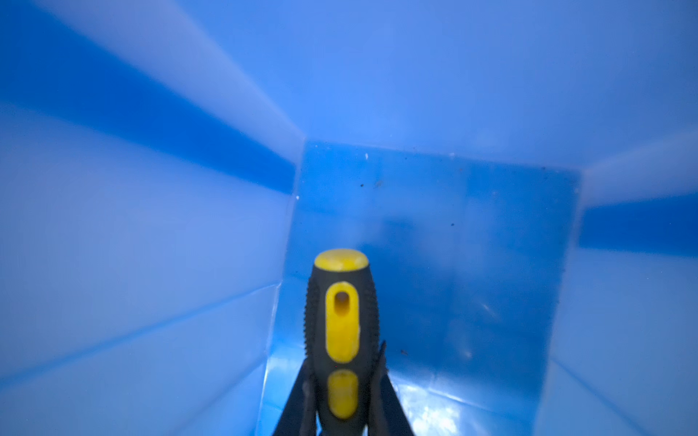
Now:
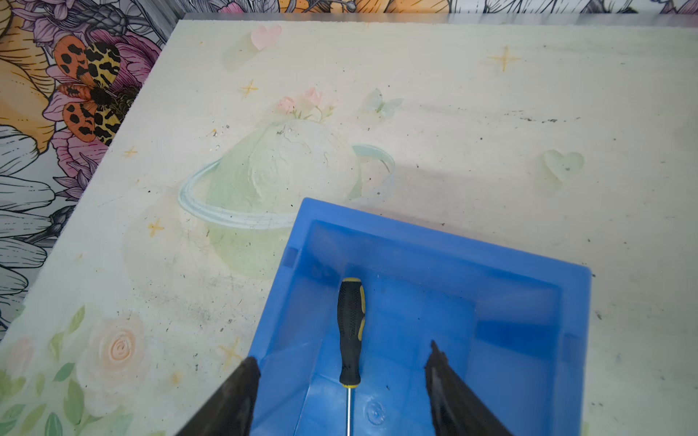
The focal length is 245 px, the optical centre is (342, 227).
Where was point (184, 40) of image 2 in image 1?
out of view
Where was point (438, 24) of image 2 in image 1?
out of view
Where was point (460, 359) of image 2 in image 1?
[536, 293]
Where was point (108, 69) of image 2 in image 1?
out of view
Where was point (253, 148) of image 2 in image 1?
out of view
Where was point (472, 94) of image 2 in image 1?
out of view
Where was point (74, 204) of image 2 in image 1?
out of view
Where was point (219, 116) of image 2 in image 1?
out of view
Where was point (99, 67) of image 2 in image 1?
out of view
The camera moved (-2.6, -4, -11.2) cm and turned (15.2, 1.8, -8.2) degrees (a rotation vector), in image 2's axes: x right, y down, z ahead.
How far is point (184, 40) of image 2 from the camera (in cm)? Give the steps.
In image 1: out of view, so can't triangulate
Estimated depth ≈ 41.0 cm
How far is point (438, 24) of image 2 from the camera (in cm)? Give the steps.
In image 1: out of view, so can't triangulate
Estimated depth ≈ 31.4 cm
